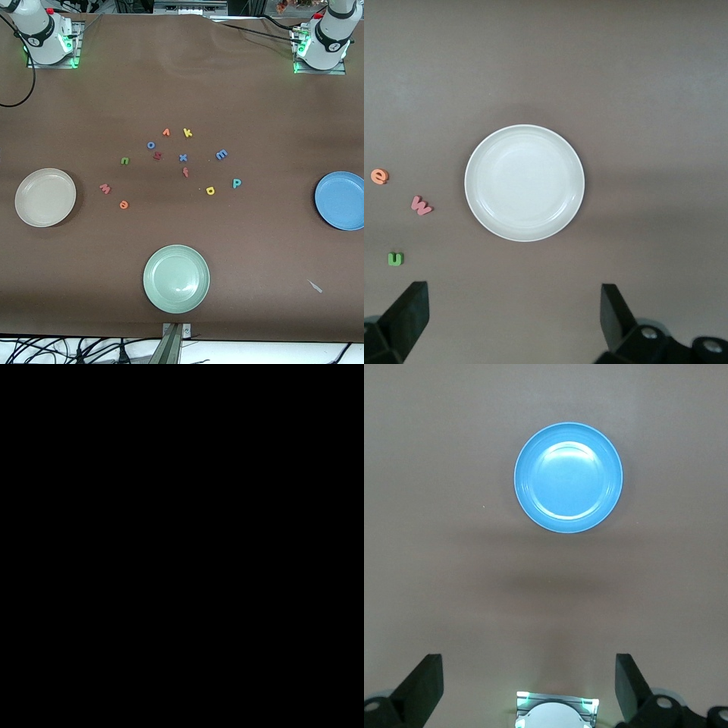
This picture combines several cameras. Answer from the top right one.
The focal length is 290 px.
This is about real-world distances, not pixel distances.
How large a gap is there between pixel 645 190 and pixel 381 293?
0.53 m

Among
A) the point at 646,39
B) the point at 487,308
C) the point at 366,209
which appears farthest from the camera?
the point at 487,308

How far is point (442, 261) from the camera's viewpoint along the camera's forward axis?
0.53 m

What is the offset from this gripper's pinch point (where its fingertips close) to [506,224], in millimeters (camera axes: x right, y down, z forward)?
(-53, 15, 350)

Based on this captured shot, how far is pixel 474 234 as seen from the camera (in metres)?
0.53

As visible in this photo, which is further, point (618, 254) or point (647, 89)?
point (618, 254)

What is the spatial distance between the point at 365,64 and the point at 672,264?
0.64m

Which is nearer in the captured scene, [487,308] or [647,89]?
[647,89]

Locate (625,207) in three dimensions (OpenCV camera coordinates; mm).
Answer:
(142, 45, 525)

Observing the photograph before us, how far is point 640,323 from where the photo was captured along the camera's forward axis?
0.57 metres

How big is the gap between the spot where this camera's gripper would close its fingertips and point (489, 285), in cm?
41.5

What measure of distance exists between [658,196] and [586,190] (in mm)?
128

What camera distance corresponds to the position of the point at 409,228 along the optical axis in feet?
1.70

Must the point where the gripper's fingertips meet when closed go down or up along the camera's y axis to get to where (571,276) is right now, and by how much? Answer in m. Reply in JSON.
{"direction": "down", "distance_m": 0.116}

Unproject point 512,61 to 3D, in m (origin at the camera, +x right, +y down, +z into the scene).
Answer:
(-0.054, -0.195, 0.472)

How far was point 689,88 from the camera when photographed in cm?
49.1

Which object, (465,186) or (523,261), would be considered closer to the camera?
(465,186)

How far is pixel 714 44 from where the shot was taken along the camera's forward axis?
479 mm

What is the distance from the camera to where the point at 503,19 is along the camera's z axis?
46.0cm

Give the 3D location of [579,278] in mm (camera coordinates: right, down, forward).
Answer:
(61, 179, 548)

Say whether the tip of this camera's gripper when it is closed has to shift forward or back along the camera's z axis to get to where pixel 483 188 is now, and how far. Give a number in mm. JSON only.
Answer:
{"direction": "forward", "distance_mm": 337}

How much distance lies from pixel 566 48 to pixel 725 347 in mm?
463

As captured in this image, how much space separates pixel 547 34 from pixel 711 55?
268 mm

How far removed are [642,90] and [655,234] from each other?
0.834 ft

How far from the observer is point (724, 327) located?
1.897 ft

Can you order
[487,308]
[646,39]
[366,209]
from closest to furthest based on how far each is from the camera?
[646,39] → [366,209] → [487,308]

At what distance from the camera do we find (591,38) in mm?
470
